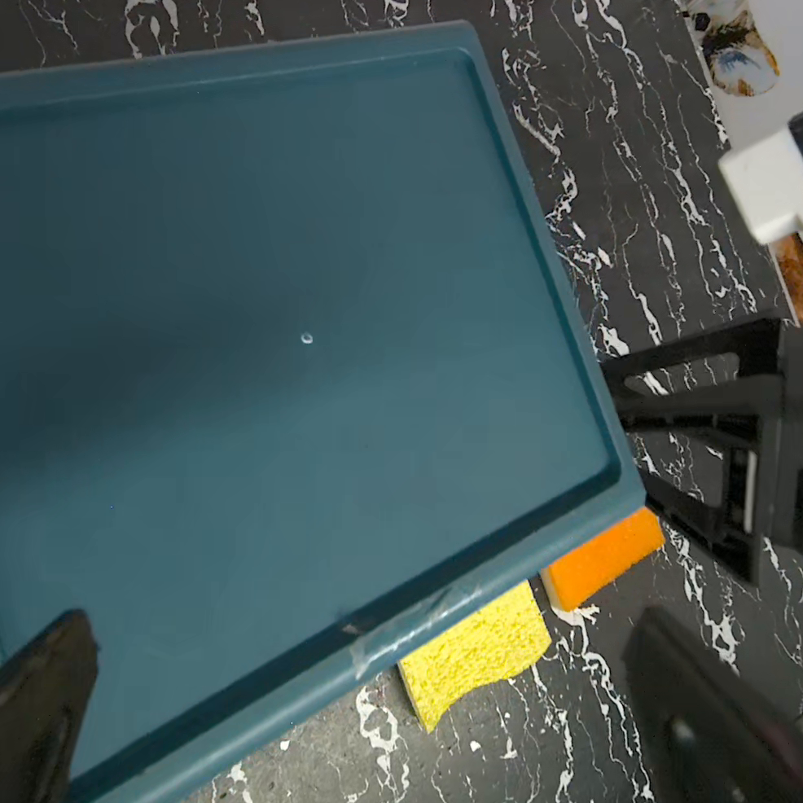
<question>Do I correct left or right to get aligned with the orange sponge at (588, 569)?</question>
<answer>right</answer>
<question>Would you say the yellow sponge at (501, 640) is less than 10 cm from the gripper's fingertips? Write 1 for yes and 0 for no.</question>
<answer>0</answer>
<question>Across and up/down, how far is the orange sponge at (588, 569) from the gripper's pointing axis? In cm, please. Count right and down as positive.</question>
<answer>(17.2, 25.8)</answer>
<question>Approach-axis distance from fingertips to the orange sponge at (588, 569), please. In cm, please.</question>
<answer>23.6</answer>
